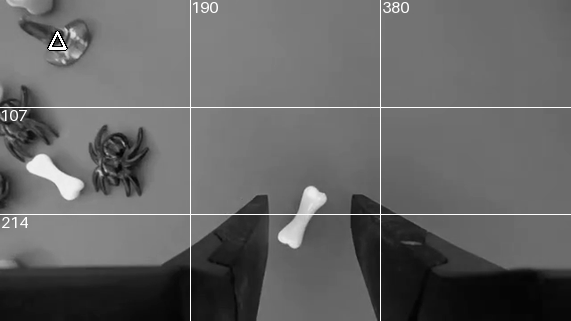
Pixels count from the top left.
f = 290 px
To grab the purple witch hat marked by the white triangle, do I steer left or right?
left
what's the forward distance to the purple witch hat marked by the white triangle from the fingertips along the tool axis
3.7 centimetres
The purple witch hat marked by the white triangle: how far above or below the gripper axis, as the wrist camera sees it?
up 6.1 centimetres
